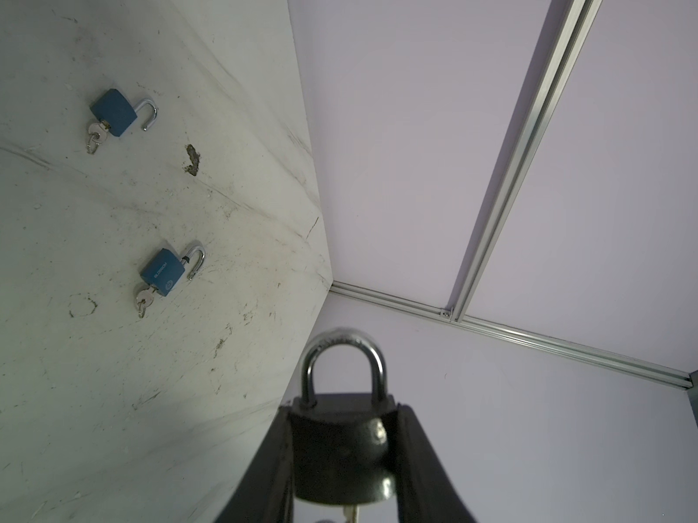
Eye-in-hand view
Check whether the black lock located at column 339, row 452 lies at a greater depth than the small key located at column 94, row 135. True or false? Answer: false
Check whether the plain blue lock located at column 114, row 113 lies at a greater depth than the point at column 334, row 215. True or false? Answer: false
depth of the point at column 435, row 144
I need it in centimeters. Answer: 53.4 cm
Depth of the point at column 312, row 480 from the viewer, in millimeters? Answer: 89 mm
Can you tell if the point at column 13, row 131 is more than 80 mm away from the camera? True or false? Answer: true
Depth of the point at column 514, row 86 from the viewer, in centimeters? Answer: 43.4 cm
